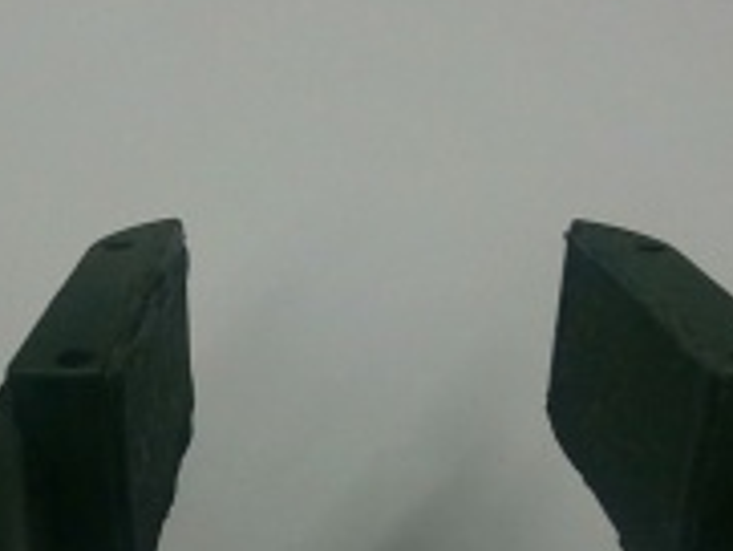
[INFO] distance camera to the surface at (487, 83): 208 mm
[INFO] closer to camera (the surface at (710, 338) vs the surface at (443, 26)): the surface at (710, 338)
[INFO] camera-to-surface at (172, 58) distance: 219 mm
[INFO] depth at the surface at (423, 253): 174 mm
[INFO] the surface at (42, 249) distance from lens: 178 mm
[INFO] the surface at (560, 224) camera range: 178 mm
